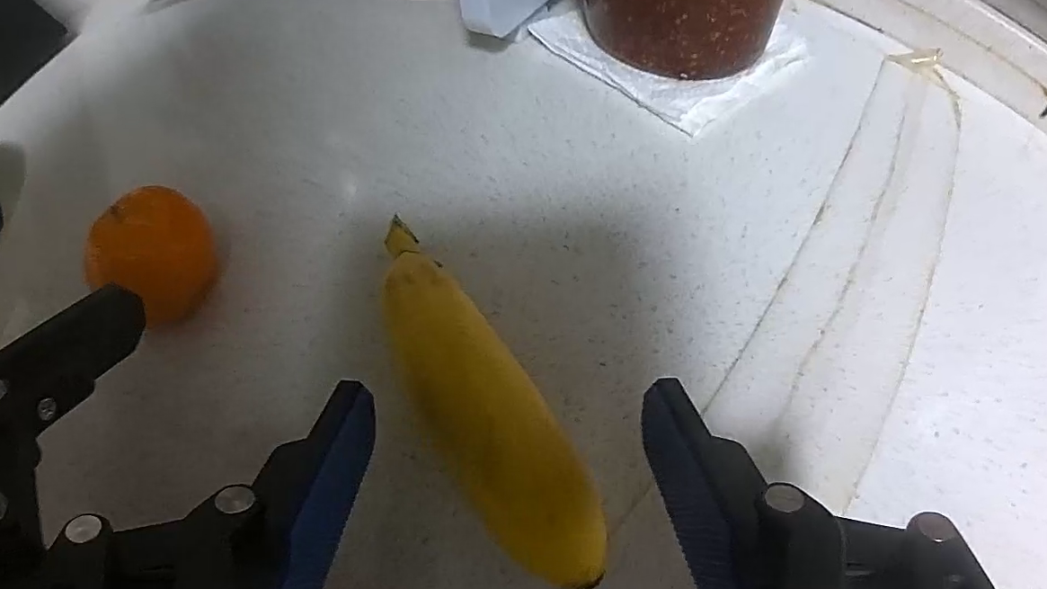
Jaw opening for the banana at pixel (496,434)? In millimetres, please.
Around 26 millimetres, I'd say.

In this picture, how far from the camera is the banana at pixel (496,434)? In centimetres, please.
About 11.1 centimetres.

